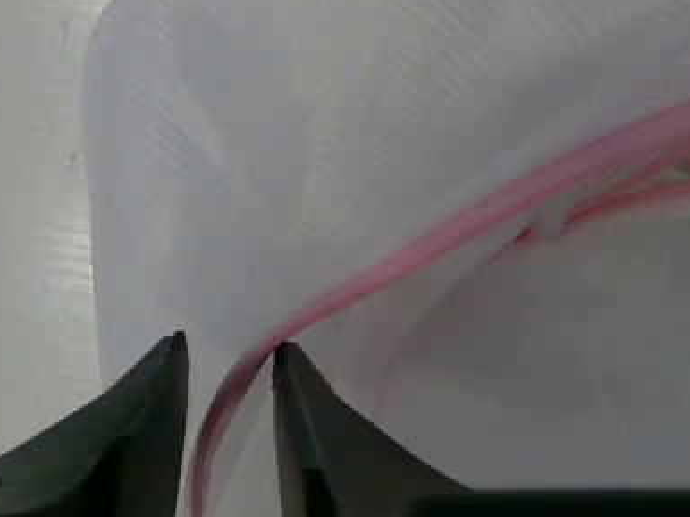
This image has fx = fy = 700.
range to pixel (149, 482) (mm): 101
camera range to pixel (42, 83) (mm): 214
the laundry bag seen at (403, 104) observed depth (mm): 176
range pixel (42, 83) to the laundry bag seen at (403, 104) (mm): 118
